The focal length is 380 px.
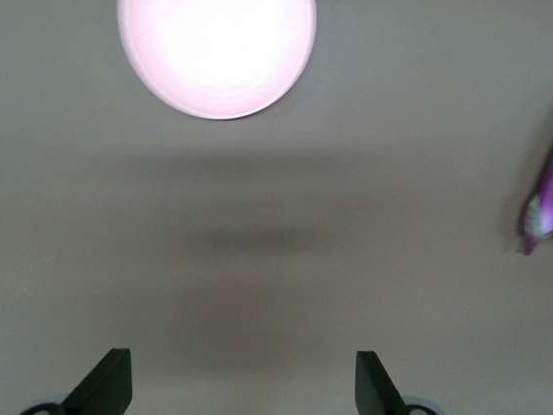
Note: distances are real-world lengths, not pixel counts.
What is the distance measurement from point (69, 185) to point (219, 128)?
0.642 ft

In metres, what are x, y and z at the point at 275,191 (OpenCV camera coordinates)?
(-0.002, -0.020, 0.469)

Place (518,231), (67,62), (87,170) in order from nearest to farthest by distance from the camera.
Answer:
(67,62) < (87,170) < (518,231)

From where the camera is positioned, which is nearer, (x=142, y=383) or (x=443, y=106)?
(x=443, y=106)

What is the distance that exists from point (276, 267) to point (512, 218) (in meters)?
0.313

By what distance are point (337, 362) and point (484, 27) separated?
18.21 inches

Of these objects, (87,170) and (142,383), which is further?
(142,383)

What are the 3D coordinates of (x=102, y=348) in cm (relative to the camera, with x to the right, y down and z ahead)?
(-24.1, 19.6, 51.8)

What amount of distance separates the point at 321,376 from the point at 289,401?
64mm

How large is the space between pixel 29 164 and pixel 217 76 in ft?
0.816

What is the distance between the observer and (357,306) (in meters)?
0.520

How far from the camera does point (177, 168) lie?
455 millimetres

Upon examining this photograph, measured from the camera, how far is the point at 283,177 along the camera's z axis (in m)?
0.465

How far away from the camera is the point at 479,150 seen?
1.541 ft

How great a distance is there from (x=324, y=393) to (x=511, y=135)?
432mm

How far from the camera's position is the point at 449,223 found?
493 mm

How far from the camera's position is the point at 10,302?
49.2 cm

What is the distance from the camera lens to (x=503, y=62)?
0.443 m

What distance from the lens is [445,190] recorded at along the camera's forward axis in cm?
48.1

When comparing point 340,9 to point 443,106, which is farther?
point 443,106

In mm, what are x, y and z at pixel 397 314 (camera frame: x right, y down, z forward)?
(166, 148, 526)

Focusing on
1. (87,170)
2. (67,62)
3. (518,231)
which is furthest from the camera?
(518,231)

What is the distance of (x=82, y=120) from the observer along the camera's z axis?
43.4cm
